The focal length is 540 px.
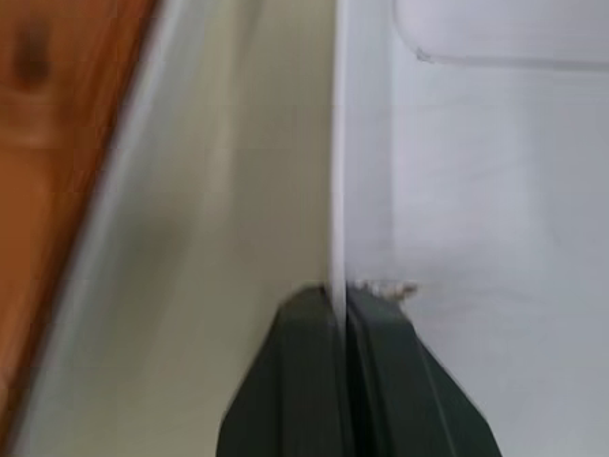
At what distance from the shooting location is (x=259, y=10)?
0.396 ft

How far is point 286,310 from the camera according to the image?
8.1 cm

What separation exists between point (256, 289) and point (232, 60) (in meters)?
0.051

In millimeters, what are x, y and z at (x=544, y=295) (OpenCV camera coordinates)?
(49, 14, 110)

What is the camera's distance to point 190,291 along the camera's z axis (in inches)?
4.30

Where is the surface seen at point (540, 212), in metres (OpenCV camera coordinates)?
(0.049, -0.003, 0.113)

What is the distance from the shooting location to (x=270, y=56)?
0.395 feet

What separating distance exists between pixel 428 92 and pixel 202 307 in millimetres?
65

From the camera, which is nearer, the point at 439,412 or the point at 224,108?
the point at 439,412

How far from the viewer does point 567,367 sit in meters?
0.109

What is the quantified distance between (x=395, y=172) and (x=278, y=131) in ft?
0.089

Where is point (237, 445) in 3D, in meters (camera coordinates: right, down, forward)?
(-0.008, 0.025, 0.061)

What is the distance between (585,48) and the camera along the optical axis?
0.121 meters

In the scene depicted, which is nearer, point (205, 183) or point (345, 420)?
point (345, 420)

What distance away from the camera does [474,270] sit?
0.361ft

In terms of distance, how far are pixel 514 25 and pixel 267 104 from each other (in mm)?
56

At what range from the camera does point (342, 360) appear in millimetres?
74

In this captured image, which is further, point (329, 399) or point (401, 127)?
point (401, 127)

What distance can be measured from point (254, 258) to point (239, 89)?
38 mm

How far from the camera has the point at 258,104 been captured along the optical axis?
4.69 inches

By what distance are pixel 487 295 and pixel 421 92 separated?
0.044 meters
